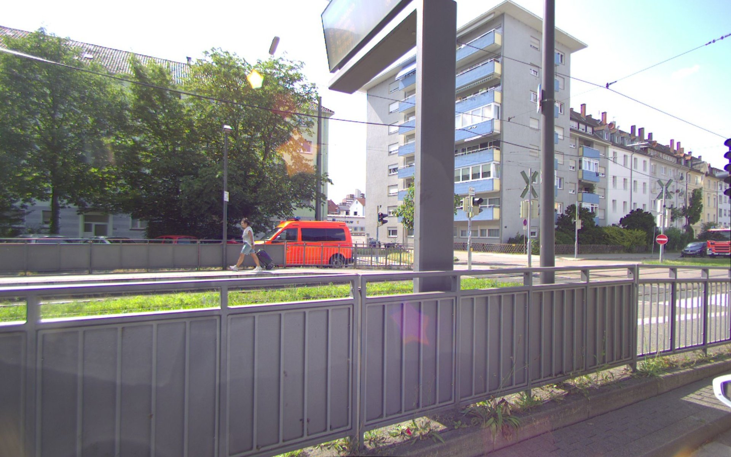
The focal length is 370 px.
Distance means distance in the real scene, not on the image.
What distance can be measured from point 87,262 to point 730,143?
655 inches

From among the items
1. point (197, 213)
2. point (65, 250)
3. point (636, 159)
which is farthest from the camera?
point (636, 159)

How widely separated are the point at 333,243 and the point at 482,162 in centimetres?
2639

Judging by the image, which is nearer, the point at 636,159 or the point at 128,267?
the point at 128,267

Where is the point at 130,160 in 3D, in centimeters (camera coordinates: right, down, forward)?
(-1310, -375, 2061)

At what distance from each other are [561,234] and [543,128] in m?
36.5

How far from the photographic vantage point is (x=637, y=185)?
185 ft

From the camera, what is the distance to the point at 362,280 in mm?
11876

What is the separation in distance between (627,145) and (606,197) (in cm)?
986

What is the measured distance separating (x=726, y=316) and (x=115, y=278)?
11377 mm

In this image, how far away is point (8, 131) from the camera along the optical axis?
59.2 feet

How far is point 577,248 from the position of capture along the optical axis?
3607 cm

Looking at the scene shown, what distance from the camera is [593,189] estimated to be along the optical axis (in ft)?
159

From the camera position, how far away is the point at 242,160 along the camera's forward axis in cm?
2203

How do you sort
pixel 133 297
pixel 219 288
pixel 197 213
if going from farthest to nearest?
pixel 197 213 → pixel 219 288 → pixel 133 297

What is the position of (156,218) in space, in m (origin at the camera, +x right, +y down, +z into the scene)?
(-12.79, -0.74, 22.64)

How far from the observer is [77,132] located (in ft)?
63.3

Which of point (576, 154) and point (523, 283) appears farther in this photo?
point (576, 154)

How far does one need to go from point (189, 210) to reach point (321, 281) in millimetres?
13609

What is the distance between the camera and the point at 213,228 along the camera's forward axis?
2395 cm

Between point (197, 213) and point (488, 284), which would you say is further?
point (197, 213)

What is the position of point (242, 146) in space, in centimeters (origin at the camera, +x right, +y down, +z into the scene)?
(-764, -498, 2279)

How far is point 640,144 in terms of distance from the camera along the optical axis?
6053cm
